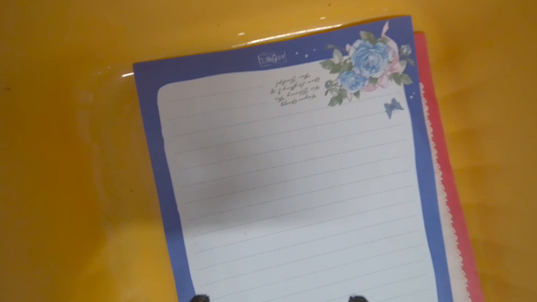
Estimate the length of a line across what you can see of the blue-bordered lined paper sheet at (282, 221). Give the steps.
Physical span ≈ 16.6 cm
Opposite edges: (167, 239), (436, 199)
Span in the image = √((436 − 167)² + (239 − 199)²) = 272 px
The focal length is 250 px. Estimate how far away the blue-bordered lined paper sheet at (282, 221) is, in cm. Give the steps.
Depth = focal length × physical span ÷ span in the image = 250 × 16.6 ÷ 272 = 15.3 cm
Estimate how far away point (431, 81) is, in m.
0.154
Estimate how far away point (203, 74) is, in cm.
14.2
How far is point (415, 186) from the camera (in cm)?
15.6
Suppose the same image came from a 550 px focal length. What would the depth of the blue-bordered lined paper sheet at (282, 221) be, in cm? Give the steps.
Depth = focal length × physical span ÷ span in the image = 550 × 16.6 ÷ 272 = 33.6 cm
